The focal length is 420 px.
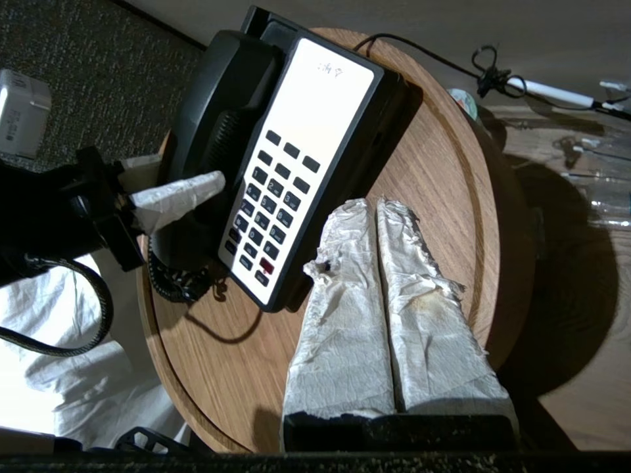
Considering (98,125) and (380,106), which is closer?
(380,106)

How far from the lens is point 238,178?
360 millimetres

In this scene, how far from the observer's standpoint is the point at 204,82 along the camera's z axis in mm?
326

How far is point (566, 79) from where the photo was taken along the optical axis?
1.796 ft

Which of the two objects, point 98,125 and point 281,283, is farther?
point 98,125

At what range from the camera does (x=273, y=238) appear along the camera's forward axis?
34.0cm

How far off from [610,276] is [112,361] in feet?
2.759

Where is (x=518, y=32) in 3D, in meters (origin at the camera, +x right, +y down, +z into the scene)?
(0.226, -0.227, 0.461)

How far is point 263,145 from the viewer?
334 millimetres

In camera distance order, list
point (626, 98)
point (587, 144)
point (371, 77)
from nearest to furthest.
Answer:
1. point (371, 77)
2. point (626, 98)
3. point (587, 144)

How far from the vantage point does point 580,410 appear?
736mm

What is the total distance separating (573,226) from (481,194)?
23.05 inches

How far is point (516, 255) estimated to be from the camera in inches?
10.69

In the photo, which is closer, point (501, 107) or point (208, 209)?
point (208, 209)

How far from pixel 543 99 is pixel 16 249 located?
0.671m

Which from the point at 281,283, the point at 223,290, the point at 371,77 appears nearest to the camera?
the point at 371,77

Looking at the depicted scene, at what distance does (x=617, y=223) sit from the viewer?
68.2 cm

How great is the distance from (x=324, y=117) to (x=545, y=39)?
330 millimetres

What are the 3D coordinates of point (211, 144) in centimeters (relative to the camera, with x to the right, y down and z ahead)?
(-8.3, -7.3, 34.3)

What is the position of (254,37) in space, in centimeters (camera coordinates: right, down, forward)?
(-4.6, -15.0, 32.2)

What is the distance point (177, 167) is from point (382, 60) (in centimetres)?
18.2

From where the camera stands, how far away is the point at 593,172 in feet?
2.293

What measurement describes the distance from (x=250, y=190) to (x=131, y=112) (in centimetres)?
36.5
